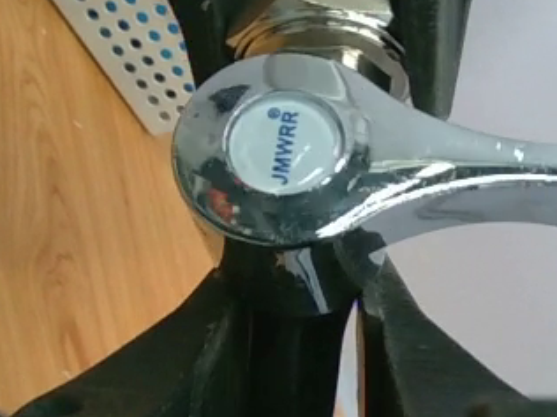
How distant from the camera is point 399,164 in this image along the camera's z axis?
0.10m

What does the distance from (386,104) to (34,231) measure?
0.38m

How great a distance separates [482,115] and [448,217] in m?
0.63

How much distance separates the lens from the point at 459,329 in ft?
2.36

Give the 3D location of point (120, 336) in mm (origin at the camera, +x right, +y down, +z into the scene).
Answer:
(-98, 81, 492)

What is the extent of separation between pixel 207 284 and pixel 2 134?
35.9 centimetres

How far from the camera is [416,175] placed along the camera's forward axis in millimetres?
98

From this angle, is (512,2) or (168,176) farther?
(512,2)

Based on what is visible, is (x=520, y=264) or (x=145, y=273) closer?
(x=145, y=273)

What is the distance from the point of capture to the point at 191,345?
0.10m

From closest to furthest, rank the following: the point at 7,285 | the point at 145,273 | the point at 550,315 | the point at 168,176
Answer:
the point at 7,285 → the point at 145,273 → the point at 168,176 → the point at 550,315

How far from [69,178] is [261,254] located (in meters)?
0.41

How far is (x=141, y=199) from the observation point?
0.55 meters

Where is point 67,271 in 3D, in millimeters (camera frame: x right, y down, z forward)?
(-125, 37, 467)

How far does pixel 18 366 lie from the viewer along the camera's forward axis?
41.5cm

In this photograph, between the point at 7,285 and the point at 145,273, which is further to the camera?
the point at 145,273

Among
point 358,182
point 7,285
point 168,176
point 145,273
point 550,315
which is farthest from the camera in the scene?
point 550,315

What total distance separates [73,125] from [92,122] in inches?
0.80

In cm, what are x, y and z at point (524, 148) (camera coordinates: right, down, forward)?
(3.3, -0.8, 9.9)

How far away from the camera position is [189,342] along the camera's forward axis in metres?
0.10

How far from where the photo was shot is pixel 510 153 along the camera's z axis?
0.10 metres

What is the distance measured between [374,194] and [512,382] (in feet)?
2.16

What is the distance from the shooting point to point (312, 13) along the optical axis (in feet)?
0.47
